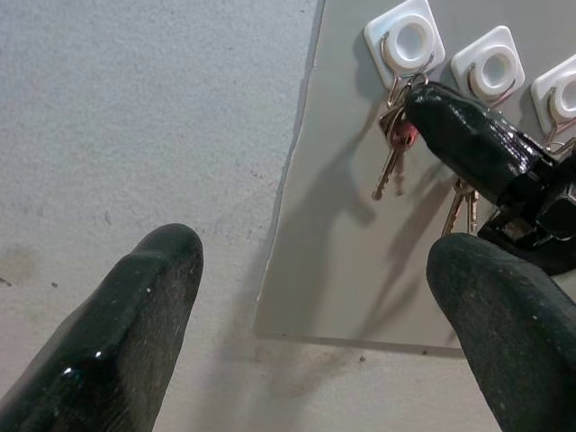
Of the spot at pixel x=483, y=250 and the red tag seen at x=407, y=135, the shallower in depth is the spot at pixel x=483, y=250.
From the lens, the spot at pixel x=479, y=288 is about 79 millimetres away.
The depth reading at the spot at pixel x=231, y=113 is 207 millimetres.
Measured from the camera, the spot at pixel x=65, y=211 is 203 millimetres away.
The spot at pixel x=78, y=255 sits 212 millimetres from the camera.
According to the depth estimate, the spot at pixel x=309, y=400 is 281 millimetres from the camera.
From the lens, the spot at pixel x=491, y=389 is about 76 millimetres away.
